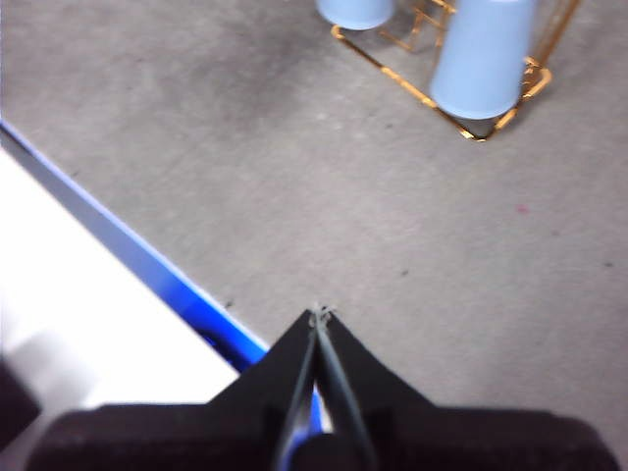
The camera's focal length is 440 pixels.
[request] From the camera, how far is the point at (330, 183)?
[reply] 446 mm
[request] Of the point at (156, 64) and the point at (465, 238), which one is farther from the camera?
[reply] the point at (156, 64)
[request] How far away does the point at (477, 190) sit from the point where this was shot?
[reply] 440 mm
[request] how far is it the point at (156, 64) to the point at (515, 367)
[reply] 486 mm
[request] Work out how far the point at (9, 356) is from the camera's viewpoint.
[reply] 378 mm
[request] What is the Euclidean distance between the point at (288, 206) and the point at (330, 183)?
[reply] 48 mm
[request] is the point at (515, 367) behind the point at (288, 206) depth-wise
Yes or no?
[reply] no
